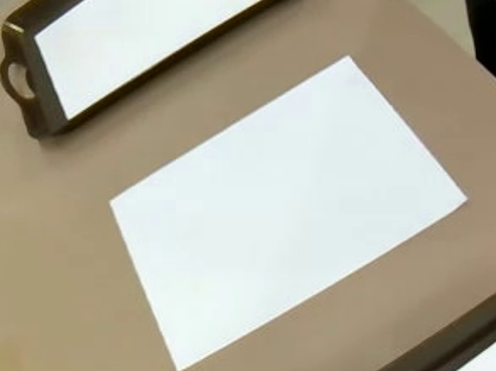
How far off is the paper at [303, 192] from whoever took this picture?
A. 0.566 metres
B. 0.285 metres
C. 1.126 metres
A. 0.566 metres
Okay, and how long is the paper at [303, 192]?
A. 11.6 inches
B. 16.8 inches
A. 11.6 inches
